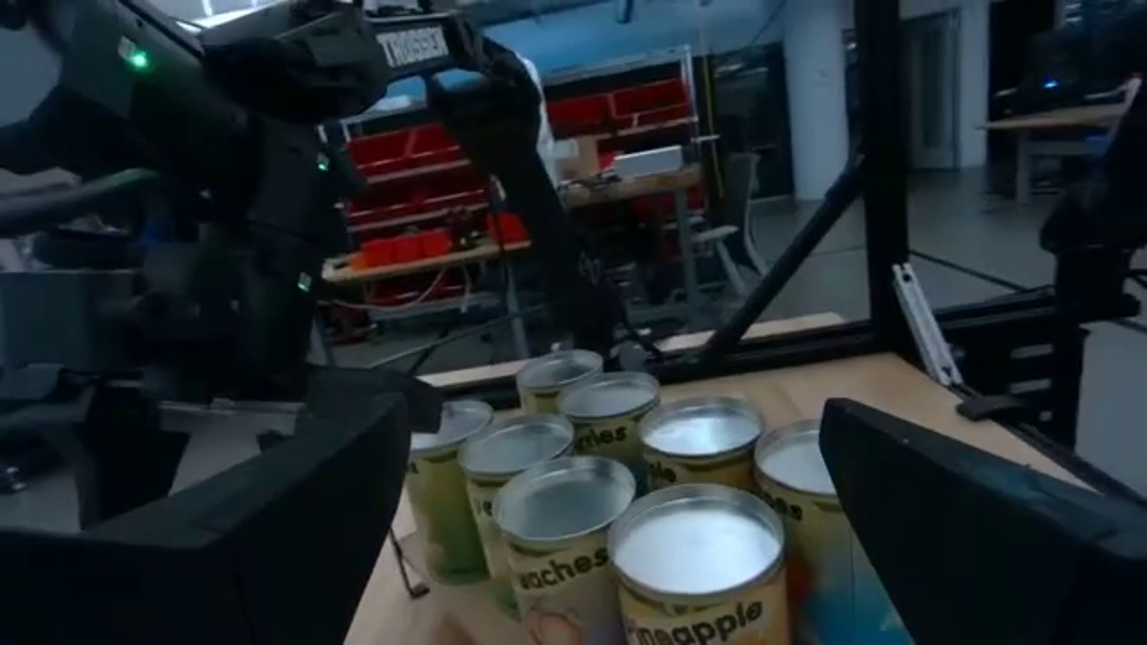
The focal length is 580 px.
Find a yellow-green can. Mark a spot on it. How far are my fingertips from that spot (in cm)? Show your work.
Where the fingertips would meet: at (631, 429), depth ≈ 11.0 cm
Yellow-green can: at (436, 481), depth ≈ 35.0 cm
Forward = object depth − fingertip depth = 35.0 − 11.0 = 24.0 cm
Right of the fingertips ≈ -9.5 cm
Down from the fingertips ≈ 7.3 cm
Distance = √(forward² + right² + down²) = √(24.0² + (-9.5)² + 7.3²) = 26.8 cm
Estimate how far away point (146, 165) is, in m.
0.212
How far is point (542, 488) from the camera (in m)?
0.288
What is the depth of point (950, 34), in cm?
492.8
